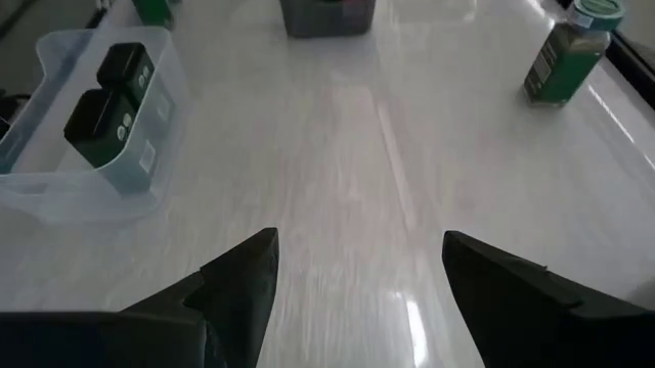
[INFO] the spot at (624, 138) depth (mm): 368
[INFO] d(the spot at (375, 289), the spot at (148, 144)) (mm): 255
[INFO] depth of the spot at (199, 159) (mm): 358
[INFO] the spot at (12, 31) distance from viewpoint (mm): 514
